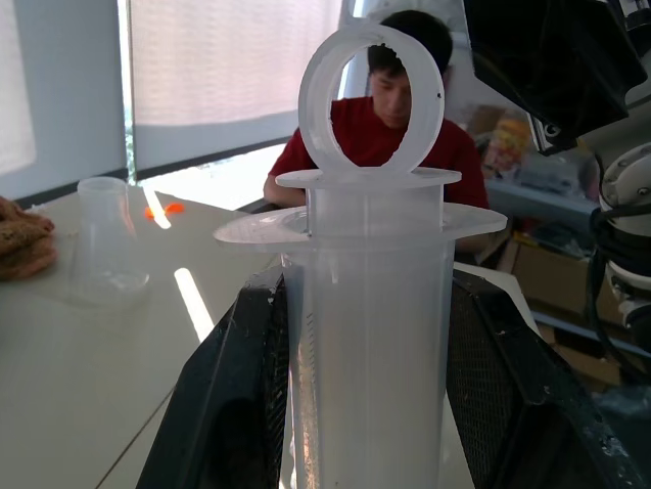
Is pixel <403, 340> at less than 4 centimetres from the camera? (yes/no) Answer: no
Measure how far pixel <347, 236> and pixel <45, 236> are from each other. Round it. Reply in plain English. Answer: About 56 centimetres, straight-line.
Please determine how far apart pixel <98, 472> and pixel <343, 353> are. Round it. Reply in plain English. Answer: Estimated: 30 centimetres.
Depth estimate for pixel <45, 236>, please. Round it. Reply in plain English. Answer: Roughly 51 centimetres.
